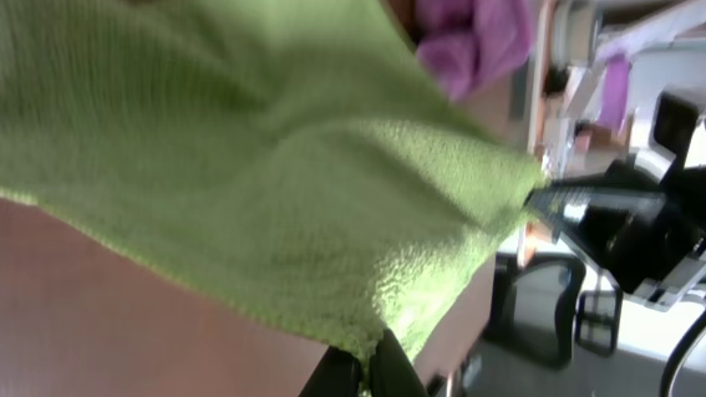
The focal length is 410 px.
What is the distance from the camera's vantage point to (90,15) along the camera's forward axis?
7.38 inches

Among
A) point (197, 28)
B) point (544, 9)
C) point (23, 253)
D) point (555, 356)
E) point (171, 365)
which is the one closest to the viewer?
point (23, 253)

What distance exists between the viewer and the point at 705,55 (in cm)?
215.5

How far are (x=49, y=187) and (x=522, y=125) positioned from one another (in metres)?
1.096

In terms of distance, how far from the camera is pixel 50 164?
0.590 feet

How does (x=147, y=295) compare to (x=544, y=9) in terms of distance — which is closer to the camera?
(x=147, y=295)

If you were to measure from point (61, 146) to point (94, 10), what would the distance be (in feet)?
0.211

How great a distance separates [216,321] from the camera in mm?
284

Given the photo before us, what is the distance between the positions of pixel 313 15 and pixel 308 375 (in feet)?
1.042

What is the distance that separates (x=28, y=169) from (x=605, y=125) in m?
1.989

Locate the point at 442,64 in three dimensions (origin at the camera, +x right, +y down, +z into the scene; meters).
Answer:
(0.102, -0.153, 0.460)

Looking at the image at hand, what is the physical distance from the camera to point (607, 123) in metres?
1.699

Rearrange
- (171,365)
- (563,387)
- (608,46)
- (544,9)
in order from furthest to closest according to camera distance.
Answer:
(563,387)
(608,46)
(544,9)
(171,365)

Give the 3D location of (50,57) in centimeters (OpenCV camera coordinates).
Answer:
(-13.3, -6.2, 18.0)

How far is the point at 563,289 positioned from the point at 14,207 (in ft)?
6.694

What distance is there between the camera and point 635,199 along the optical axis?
0.246 m

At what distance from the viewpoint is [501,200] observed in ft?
0.865

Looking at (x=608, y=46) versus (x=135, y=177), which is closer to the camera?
(x=135, y=177)

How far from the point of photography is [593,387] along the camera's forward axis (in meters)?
3.072

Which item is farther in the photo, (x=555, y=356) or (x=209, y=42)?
(x=555, y=356)

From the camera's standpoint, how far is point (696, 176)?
24.5 cm

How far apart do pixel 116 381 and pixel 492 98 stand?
2.469 feet

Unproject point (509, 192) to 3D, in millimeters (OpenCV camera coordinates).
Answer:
(104, -4, 265)
